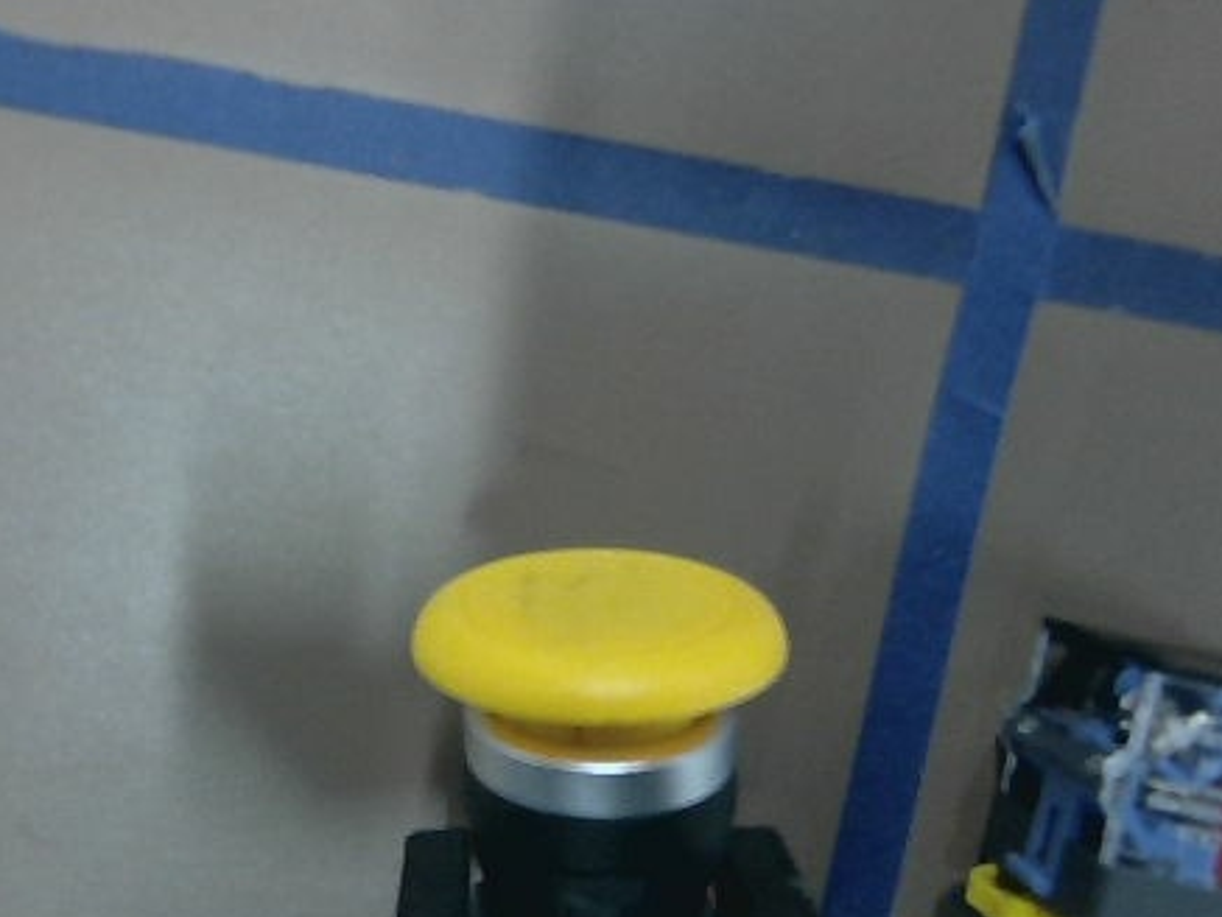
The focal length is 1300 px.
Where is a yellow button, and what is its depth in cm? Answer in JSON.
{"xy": [552, 636], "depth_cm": 14.0}
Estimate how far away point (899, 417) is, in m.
0.173
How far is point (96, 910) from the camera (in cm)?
17.6
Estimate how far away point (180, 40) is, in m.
0.164
